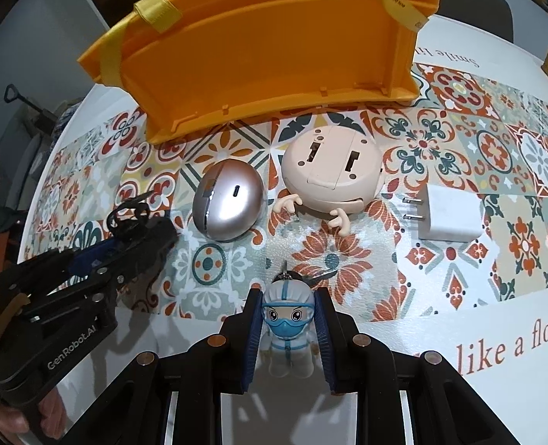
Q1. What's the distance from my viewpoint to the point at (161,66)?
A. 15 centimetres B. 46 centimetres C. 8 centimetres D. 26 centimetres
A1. A

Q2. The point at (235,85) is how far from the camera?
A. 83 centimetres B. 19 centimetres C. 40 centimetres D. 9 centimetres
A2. B

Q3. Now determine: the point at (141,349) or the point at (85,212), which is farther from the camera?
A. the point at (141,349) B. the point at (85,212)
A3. B

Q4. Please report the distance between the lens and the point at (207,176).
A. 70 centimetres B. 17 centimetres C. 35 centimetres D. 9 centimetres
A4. B

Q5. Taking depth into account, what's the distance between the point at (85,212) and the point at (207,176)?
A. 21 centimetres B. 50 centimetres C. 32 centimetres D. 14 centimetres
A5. A

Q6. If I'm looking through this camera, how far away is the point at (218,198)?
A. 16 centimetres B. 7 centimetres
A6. A

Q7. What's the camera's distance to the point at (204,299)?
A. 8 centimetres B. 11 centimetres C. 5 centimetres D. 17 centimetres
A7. D

